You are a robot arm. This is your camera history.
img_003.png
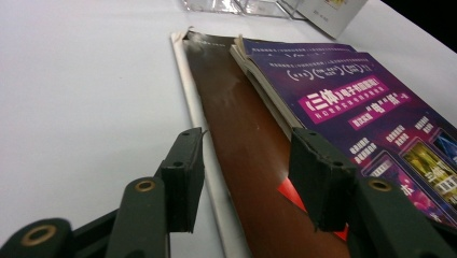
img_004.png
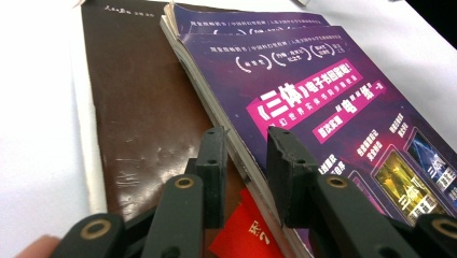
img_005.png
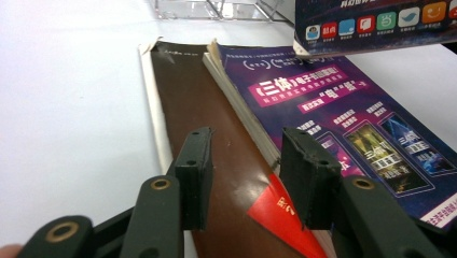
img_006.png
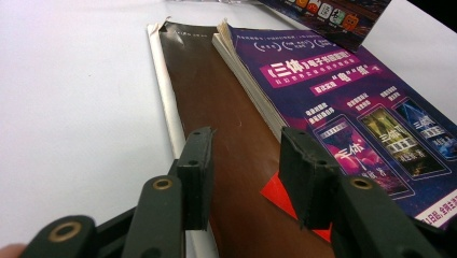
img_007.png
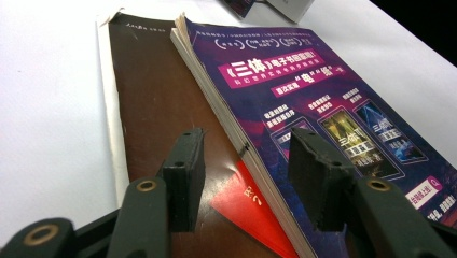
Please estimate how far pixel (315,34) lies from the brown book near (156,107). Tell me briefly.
Close to 8.9 inches.
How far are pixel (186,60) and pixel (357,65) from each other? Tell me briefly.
Looks like 8.7 inches.
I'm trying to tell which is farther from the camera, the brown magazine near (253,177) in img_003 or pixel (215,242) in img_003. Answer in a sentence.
My answer is the brown magazine near (253,177) in img_003.
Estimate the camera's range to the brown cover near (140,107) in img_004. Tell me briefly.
Approximately 5.1 inches.
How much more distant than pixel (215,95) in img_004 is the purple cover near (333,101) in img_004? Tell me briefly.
Around 2.2 inches deeper.
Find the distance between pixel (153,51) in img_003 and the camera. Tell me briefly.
Approximately 8.5 inches.
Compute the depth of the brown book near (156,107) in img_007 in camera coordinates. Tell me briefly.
About 6.1 inches from the camera.
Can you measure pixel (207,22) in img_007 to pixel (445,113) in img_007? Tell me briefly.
11.8 inches or so.
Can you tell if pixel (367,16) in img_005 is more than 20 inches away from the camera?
no
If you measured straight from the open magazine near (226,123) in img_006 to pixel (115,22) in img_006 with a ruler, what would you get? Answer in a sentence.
I get 6.0 inches.
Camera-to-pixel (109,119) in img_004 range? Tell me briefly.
Close to 4.7 inches.
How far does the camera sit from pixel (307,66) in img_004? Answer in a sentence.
The camera is 7.1 inches from pixel (307,66) in img_004.
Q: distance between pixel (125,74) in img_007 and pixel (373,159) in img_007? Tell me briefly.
Looks like 7.5 inches.
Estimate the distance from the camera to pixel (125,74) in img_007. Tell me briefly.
Somewhere near 6.4 inches.
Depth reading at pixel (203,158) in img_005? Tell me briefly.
3.1 inches, roughly.
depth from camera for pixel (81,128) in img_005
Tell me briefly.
About 6.1 inches.
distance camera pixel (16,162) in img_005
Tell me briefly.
Roughly 5.2 inches.
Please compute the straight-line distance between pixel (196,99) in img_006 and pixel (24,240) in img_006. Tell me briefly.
Close to 4.7 inches.
